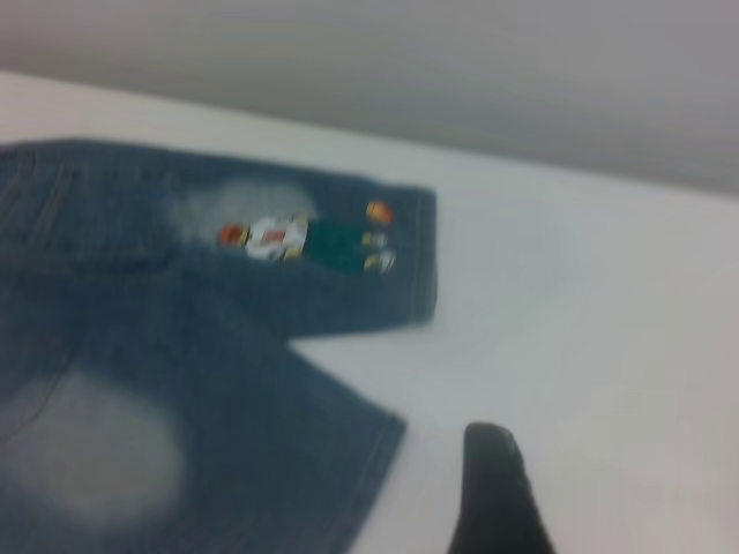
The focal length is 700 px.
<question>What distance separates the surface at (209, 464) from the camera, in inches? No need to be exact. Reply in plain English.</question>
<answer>Close to 19 inches.</answer>
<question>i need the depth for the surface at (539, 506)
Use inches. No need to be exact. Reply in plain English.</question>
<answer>Somewhere near 19 inches.</answer>
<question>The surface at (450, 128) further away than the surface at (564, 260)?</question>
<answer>yes</answer>
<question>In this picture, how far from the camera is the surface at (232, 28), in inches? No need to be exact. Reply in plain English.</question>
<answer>31 inches, roughly.</answer>
